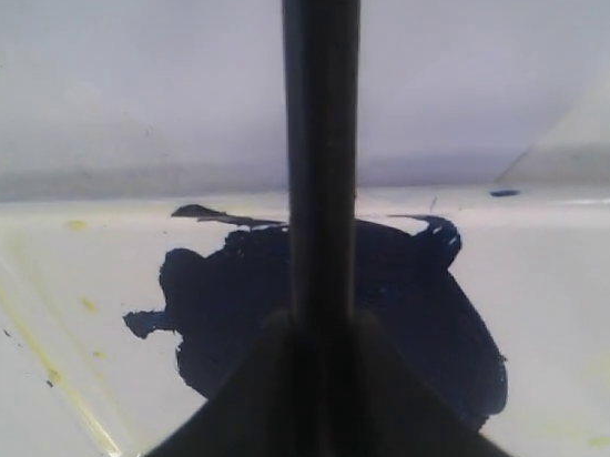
Along the camera's viewing axis, the spot at x=244, y=281 is 19.4cm out.
Taking depth into account, the spot at x=134, y=8 and the spot at x=454, y=306 are 12.7cm apart.
The segment joining the spot at x=524, y=21 and the spot at x=244, y=281 has a length of 12.1cm.
The actual distance between the spot at x=415, y=139 and the spot at x=561, y=36 is close to 4.1cm.
The estimated depth of the spot at x=134, y=8 from the camera is 14.1cm.
Ranking the spot at x=454, y=306 and the spot at x=415, y=139 by depth, the farther comes out as the spot at x=454, y=306.
The spot at x=524, y=21 is at a depth of 11.7cm.
In this image, the depth of the spot at x=582, y=267 is roughly 15.3cm.
